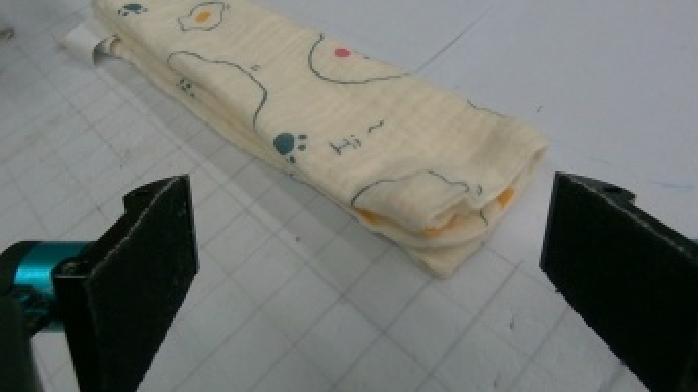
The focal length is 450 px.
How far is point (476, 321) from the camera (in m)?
0.144
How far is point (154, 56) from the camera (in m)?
0.244
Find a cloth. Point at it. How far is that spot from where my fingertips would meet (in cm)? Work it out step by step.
Where the fingertips would meet: at (357, 207), depth: about 11.2 cm
Cloth: at (419, 160), depth: about 16.3 cm
Forward = object depth - fingertip depth = 16.3 - 11.2 = 5.1 cm
Right of the fingertips: about 2.7 cm
Down from the fingertips: about -1.4 cm
Distance = sqrt(forward^2 + right^2 + down^2) = sqrt(5.1^2 + 2.7^2 + (-1.4)^2) = 5.9 cm
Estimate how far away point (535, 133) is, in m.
0.157
